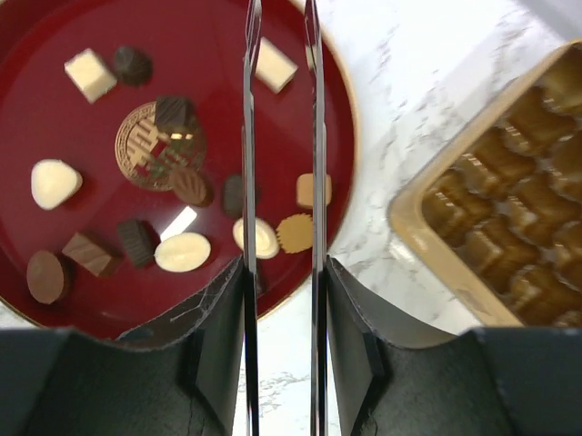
<question>if the hand moves 10 cm straight ahead, does it still fall short of the gold round emblem</question>
<answer>yes</answer>
<question>Teleop check — nudging the hand 3 cm forward, would it still be short of the gold tray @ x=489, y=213?</question>
<answer>yes</answer>
<question>Is the chocolate @ x=92, y=253 at a distance of less than 7 cm from the tips of the gripper fingers?</question>
<answer>no</answer>
<question>my fingertips and the red dish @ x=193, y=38, less than 10 cm apart?</question>
<answer>no</answer>
<question>In the photo, does the gold tray appear to the left of the hand?</question>
<answer>no</answer>
